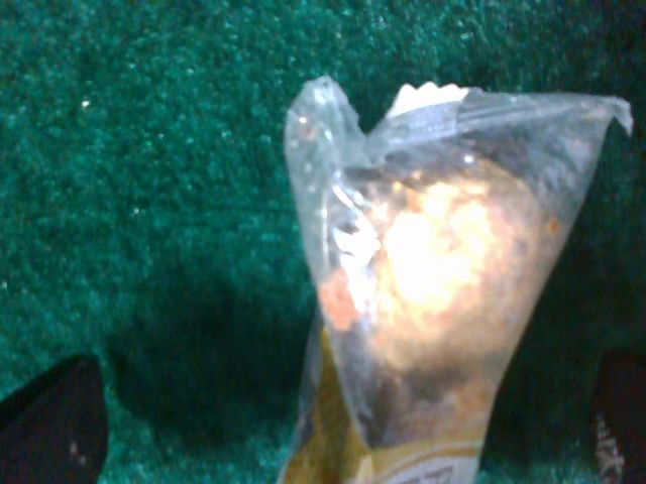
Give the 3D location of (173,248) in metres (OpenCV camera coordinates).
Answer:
(-0.030, 0.001, 0.120)

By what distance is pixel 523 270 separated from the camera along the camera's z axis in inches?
3.50

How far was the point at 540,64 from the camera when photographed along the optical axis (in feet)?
0.347

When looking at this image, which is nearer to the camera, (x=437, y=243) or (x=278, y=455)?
(x=437, y=243)

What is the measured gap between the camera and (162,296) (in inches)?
4.88

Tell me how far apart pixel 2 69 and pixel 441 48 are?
75 mm

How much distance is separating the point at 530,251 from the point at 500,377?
2.0cm

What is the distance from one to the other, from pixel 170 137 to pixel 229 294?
33 mm

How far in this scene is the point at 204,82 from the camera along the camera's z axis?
0.351 feet

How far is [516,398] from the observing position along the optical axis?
0.135 m

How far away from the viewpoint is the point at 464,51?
10.5 cm

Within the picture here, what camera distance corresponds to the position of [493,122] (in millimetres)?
87

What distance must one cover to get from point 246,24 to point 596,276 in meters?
0.082

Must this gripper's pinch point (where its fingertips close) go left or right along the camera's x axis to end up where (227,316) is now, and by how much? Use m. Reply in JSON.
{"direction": "left", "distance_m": 0.024}

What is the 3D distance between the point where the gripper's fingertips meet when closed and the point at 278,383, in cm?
1.7

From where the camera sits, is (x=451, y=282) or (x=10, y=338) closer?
(x=451, y=282)

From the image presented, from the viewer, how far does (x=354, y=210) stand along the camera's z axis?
82 millimetres

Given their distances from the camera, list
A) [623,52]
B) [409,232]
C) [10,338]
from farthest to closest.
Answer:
[10,338] → [623,52] → [409,232]

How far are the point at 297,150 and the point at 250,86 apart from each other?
0.030 m

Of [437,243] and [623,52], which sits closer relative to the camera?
[437,243]

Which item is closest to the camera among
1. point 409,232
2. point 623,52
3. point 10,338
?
point 409,232

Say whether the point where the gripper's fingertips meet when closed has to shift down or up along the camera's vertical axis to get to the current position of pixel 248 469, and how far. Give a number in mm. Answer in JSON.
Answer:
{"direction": "down", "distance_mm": 22}

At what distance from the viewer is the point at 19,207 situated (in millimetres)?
116

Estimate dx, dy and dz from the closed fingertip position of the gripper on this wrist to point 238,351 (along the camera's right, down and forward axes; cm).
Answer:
(-2.2, -0.8, 0.6)

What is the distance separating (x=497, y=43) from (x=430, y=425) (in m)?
0.064

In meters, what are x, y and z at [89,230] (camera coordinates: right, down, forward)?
(-0.046, -0.003, 0.118)

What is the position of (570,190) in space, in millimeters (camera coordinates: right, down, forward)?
(36, -8, 91)
